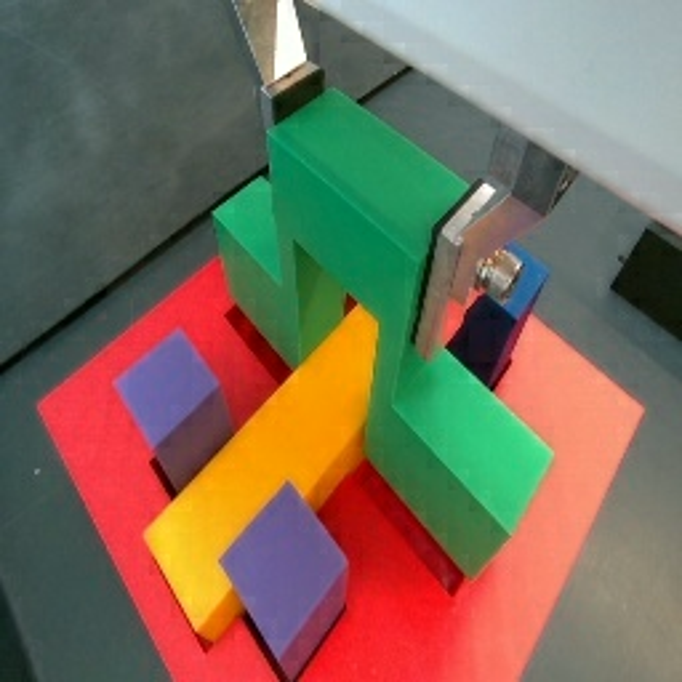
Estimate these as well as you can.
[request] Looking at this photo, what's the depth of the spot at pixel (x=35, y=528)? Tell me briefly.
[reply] The spot at pixel (x=35, y=528) sits 24.2 centimeters from the camera.
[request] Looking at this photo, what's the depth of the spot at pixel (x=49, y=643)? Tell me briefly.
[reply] The spot at pixel (x=49, y=643) sits 21.6 centimeters from the camera.
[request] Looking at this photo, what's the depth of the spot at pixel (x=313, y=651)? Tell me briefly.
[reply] The spot at pixel (x=313, y=651) sits 16.8 centimeters from the camera.
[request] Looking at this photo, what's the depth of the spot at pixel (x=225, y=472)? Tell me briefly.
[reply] The spot at pixel (x=225, y=472) sits 17.2 centimeters from the camera.
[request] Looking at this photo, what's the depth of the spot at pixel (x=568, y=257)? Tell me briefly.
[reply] The spot at pixel (x=568, y=257) sits 34.6 centimeters from the camera.
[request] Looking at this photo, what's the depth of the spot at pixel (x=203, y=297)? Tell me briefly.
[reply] The spot at pixel (x=203, y=297) sits 25.1 centimeters from the camera.
